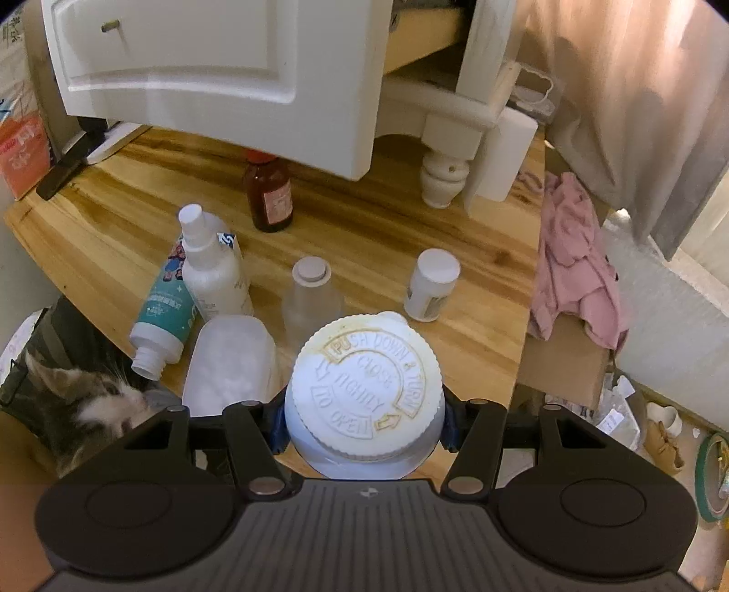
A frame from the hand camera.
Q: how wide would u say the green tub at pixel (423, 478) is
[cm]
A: can't see any green tub
Q: Do you have the teal bottle in sight? (yes/no)
A: yes
